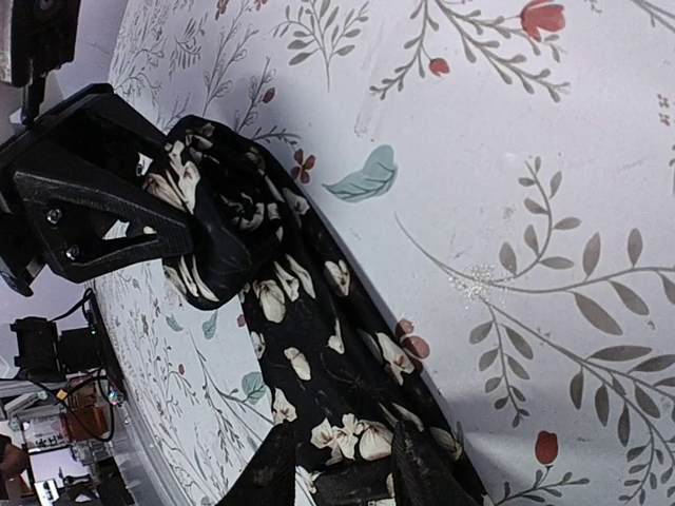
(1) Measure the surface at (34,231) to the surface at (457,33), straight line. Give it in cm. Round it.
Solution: ~17 cm
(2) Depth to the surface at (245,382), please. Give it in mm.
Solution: ~158 mm
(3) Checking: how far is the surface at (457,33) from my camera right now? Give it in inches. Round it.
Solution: ~3 in
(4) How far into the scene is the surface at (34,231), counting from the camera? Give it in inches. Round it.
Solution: ~5 in
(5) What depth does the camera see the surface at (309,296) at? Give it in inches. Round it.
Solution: ~4 in
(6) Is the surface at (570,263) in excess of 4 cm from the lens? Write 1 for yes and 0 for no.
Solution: 1
